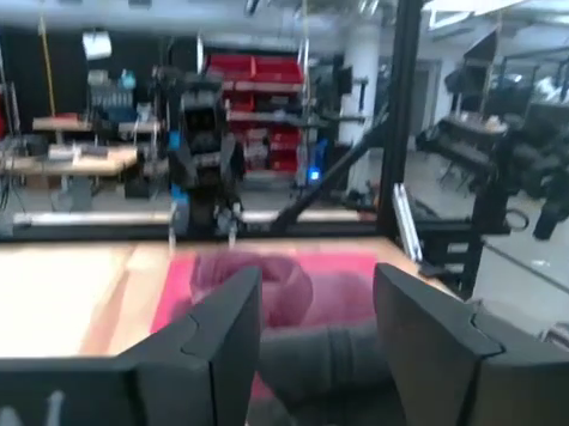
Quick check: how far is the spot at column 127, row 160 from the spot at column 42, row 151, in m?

0.4 metres

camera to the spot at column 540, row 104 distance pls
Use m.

0.7 metres

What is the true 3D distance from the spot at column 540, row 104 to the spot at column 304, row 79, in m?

3.0 metres

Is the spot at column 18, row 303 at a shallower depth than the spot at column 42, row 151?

yes

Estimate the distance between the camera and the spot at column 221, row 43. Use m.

3.6 metres

